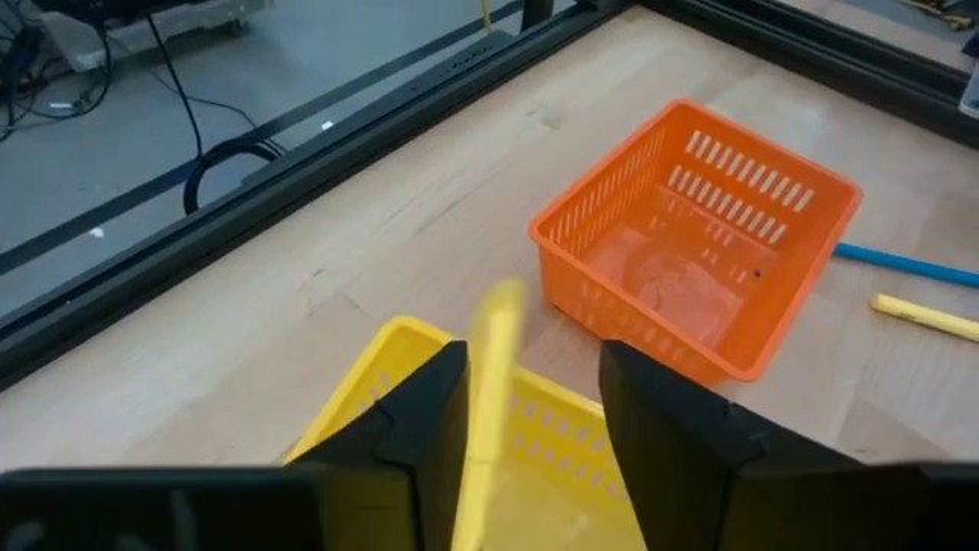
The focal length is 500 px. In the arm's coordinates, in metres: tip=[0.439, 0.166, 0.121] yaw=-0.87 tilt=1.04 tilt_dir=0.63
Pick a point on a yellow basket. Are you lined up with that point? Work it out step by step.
Yellow basket: pixel (562, 510)
Spot straight below the gripper: (489, 510)
Error right in the image ≈ 0.030 m
Error up in the image ≈ 0.000 m
Image right, in the arm's axes = (cos(yaw), sin(yaw)) = (cos(-0.87), sin(-0.87)) = (0.645, -0.764)
Image up, in the arm's axes = (-sin(yaw), cos(yaw)) = (0.764, 0.645)
Move = error right × image right + error up × image up = 0.030 × (0.645, -0.764) + 0.000 × (0.764, 0.645) = (0.019, -0.023) m
Target = tip + move = (0.439, 0.166) + (0.019, -0.023) = (0.458, 0.143) m
Distance to move = √(0.019² + (-0.023)²) = 0.030 m
Lined up (within 0.02 m)? 0.030 ≥ 0.02, so no
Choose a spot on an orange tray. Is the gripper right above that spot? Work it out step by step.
Orange tray: pixel (689, 238)
Spot straight below the gripper: (489, 510)
Error right in the image ≈ 0.122 m
Error up in the image ≈ 0.156 m
Image right, in the arm's axes = (cos(yaw), sin(yaw)) = (cos(-0.87), sin(-0.87)) = (0.645, -0.764)
Image up, in the arm's axes = (-sin(yaw), cos(yaw)) = (0.764, 0.645)
Move = error right × image right + error up × image up = 0.122 × (0.645, -0.764) + 0.156 × (0.764, 0.645) = (0.198, 0.007) m
Target = tip + move = (0.439, 0.166) + (0.198, 0.007) = (0.637, 0.173) m
Distance to move = √(0.198² + 0.007²) = 0.198 m
Lined up (within 0.02 m)? 0.198 ≥ 0.02, so no
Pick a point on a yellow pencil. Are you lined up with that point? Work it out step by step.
Yellow pencil: pixel (946, 323)
Spot straight below the gripper: (489, 510)
Error right in the image ≈ 0.251 m
Error up in the image ≈ 0.096 m
Image right, in the arm's axes = (cos(yaw), sin(yaw)) = (cos(-0.87), sin(-0.87)) = (0.645, -0.764)
Image up, in the arm's axes = (-sin(yaw), cos(yaw)) = (0.764, 0.645)
Move = error right × image right + error up × image up = 0.251 × (0.645, -0.764) + 0.096 × (0.764, 0.645) = (0.235, -0.130) m
Target = tip + move = (0.439, 0.166) + (0.235, -0.130) = (0.674, 0.036) m
Distance to move = √(0.235² + (-0.130)²) = 0.269 m
Lined up (within 0.02 m)? 0.269 ≥ 0.02, so no
